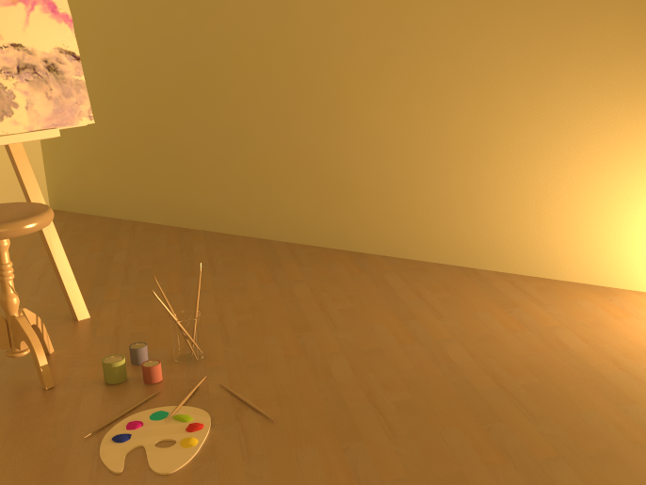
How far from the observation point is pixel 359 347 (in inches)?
111

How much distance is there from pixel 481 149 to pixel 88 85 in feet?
7.91

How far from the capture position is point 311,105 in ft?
12.6

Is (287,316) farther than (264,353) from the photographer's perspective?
Yes

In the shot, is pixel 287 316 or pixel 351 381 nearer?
pixel 351 381

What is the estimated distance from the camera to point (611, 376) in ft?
8.28

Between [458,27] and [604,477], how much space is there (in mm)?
1954

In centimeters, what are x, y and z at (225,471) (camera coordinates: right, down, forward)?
(-25, 58, 211)

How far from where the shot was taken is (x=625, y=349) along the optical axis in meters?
2.70

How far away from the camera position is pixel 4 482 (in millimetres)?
2112

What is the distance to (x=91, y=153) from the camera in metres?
4.83

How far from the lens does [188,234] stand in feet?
14.5

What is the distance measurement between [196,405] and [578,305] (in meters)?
1.47

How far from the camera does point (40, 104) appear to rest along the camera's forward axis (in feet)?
10.1

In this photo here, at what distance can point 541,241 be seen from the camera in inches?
133

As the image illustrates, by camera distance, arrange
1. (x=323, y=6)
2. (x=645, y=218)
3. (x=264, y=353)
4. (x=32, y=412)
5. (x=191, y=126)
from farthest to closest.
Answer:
(x=191, y=126) → (x=323, y=6) → (x=645, y=218) → (x=264, y=353) → (x=32, y=412)

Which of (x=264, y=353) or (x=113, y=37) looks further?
(x=113, y=37)

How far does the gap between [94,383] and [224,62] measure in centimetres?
197

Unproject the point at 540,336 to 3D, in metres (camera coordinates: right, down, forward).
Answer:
(0.73, 0.32, 2.84)

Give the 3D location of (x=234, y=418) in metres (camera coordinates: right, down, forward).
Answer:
(-0.25, 0.50, 2.38)

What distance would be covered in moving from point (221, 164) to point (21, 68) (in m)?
1.39

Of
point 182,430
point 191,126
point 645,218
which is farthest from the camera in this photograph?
point 191,126

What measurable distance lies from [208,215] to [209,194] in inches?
4.6
